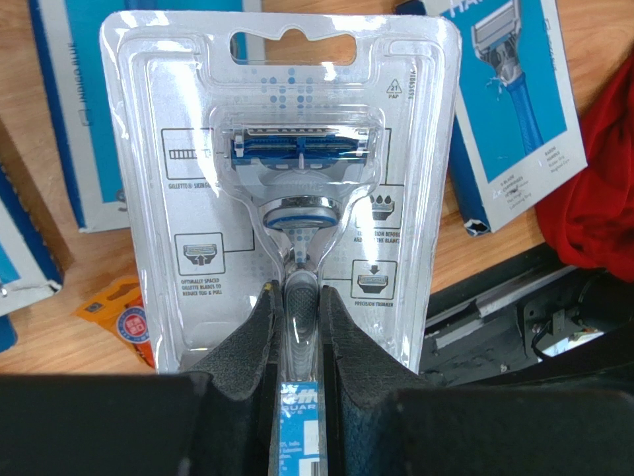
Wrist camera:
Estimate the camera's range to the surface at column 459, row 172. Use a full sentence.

Along the camera's viewing axis, the surface at column 459, row 172 is 343 millimeters out.

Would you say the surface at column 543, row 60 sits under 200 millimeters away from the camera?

no

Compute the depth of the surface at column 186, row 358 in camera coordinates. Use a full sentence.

Relative to the camera, the surface at column 186, row 358 sits at a depth of 159 millimeters.

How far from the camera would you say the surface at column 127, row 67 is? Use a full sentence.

The camera is separated from the surface at column 127, row 67 by 120 millimeters.

